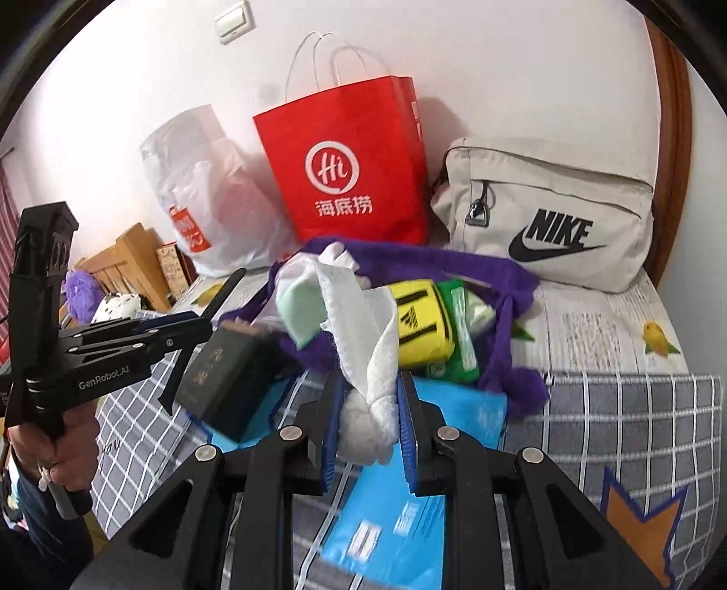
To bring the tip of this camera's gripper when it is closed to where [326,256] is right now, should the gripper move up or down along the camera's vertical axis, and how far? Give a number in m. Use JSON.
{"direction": "up", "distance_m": 0.104}

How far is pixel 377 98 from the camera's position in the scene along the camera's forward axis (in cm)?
27.9

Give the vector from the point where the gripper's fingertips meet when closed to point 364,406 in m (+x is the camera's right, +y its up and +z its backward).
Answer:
(-0.003, -0.002, 0.023)

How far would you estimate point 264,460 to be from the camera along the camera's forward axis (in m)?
0.063

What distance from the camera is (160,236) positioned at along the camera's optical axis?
77.8 centimetres

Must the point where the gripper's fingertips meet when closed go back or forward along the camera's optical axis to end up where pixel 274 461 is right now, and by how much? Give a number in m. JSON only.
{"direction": "back", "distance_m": 0.066}

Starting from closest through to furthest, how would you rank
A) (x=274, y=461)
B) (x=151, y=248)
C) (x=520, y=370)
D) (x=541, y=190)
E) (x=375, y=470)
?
(x=274, y=461)
(x=375, y=470)
(x=520, y=370)
(x=541, y=190)
(x=151, y=248)

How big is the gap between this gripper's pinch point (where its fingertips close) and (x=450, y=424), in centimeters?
8.5

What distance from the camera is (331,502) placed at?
0.199 m

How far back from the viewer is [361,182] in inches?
14.65

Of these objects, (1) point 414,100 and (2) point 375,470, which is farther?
(1) point 414,100

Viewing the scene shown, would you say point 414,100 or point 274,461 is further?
point 414,100

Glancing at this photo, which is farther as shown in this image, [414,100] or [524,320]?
[414,100]

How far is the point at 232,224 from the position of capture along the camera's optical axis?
0.417 m

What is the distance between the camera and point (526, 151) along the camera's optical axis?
11.04 inches

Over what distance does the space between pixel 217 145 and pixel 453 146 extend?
0.367 metres

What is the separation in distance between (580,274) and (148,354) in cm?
45.1

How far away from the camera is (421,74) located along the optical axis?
33.0 centimetres

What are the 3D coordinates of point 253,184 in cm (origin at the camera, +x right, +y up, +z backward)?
(-21.3, 22.8, -44.8)

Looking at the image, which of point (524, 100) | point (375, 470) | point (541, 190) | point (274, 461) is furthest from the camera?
point (524, 100)

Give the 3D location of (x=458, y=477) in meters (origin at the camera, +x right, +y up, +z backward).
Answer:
(0.022, -0.042, -0.057)

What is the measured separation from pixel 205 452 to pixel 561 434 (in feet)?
0.862

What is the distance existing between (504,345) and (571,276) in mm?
177

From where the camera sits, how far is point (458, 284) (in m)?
0.307

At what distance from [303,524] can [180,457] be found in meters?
0.179

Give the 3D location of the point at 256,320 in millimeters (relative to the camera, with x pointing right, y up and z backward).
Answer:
(-135, -14, -314)

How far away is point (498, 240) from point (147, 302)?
4.371ft
